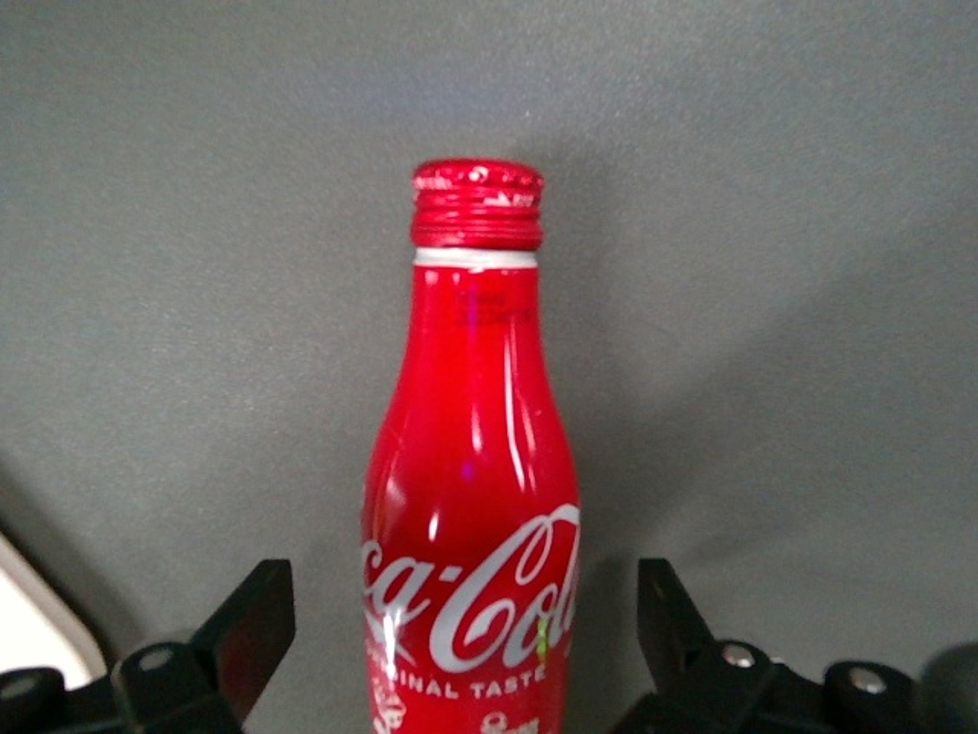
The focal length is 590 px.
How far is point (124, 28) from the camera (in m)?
0.148
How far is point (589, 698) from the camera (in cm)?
17.6
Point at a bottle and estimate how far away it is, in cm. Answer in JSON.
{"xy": [469, 493], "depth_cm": 11.0}
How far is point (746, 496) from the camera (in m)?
0.161
